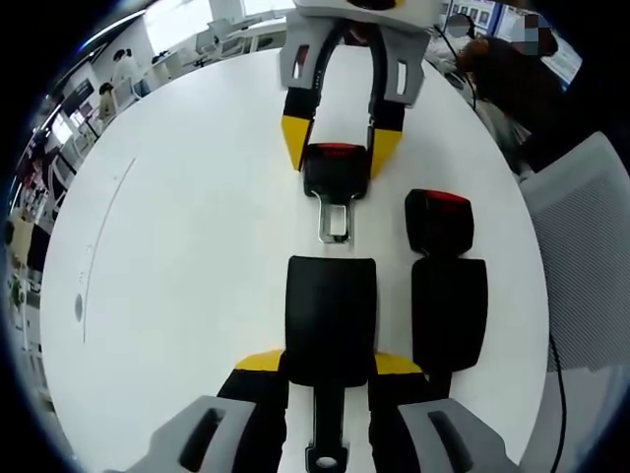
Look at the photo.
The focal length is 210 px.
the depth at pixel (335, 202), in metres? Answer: About 0.156 metres.
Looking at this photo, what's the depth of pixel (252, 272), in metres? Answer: Close to 0.143 metres.
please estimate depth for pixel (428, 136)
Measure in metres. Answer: Close to 0.194 metres.
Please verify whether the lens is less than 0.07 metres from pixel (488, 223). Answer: Nope
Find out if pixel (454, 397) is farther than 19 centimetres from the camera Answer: Nope
